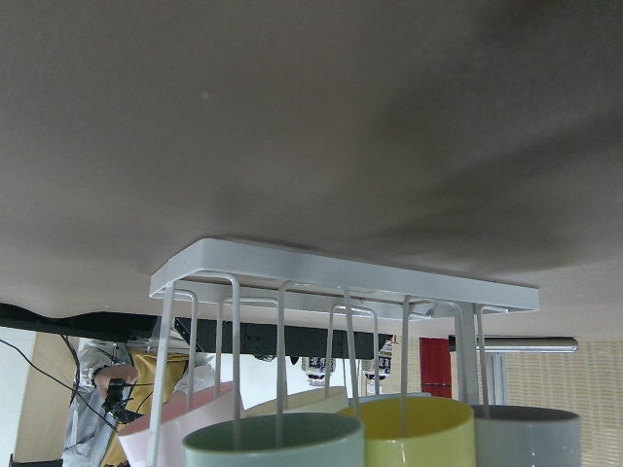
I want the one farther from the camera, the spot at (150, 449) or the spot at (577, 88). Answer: the spot at (150, 449)
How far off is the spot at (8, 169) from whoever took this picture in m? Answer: 0.133 meters
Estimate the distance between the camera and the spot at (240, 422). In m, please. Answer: 0.216 meters
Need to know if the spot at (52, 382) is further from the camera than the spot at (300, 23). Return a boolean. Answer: true
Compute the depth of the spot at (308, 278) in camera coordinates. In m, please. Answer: 0.216 meters
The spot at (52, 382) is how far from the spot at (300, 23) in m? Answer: 1.209 meters
